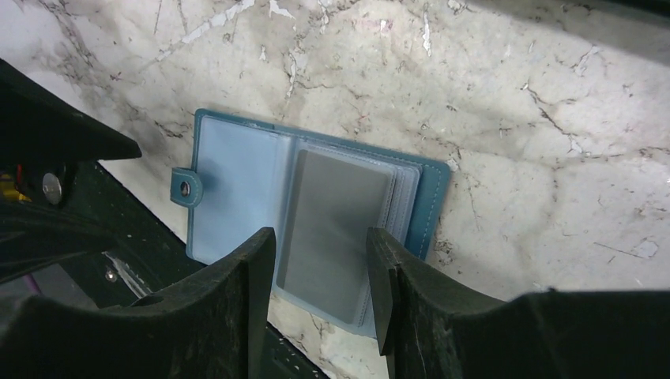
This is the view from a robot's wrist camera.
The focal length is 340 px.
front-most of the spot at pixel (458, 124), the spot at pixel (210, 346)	The spot at pixel (210, 346)
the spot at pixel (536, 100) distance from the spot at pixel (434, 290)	11.0 cm
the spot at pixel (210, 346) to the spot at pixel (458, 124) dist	13.8 cm
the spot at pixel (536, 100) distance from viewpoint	14.5 cm
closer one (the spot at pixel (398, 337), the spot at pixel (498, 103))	The spot at pixel (398, 337)
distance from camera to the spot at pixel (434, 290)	8.0 cm
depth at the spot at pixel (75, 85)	28.9 cm
